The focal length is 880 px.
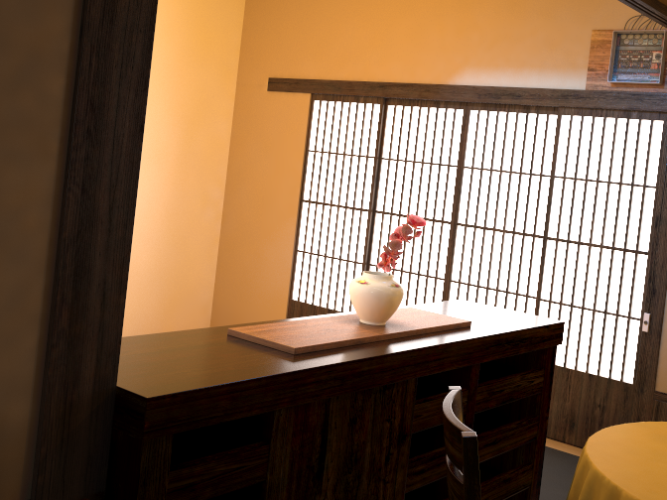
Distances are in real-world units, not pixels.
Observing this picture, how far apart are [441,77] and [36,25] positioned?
4395 millimetres

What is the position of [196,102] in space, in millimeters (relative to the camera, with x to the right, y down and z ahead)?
(-1062, -1137, 6717)

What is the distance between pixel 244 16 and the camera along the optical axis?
6.96 meters

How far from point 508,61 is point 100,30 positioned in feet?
13.5

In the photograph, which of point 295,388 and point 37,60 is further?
point 295,388

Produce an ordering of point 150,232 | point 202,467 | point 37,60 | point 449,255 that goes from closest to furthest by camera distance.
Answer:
point 37,60, point 202,467, point 449,255, point 150,232

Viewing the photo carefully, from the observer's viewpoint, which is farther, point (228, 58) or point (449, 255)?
point (228, 58)

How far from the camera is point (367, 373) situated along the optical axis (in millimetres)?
2579

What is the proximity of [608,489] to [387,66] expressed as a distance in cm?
404

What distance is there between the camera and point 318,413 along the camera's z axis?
96.5 inches

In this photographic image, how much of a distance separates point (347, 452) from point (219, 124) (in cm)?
473

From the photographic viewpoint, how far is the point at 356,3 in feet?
20.5

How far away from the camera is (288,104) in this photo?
6.68 meters

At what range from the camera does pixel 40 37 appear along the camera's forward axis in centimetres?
171

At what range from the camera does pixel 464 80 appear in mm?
5728

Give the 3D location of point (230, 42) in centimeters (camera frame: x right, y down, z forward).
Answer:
(-82, -166, 690)

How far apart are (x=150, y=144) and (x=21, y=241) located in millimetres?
4793

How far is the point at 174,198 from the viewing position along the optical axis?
670 centimetres

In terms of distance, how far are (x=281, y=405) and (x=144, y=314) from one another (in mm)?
4555

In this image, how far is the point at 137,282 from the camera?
258 inches

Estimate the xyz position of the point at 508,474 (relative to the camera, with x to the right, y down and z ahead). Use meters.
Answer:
(0.67, 0.86, 3.47)

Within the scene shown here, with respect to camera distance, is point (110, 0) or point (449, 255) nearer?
point (110, 0)

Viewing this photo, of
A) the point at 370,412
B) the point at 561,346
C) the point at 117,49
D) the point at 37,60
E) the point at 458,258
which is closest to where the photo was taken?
the point at 37,60
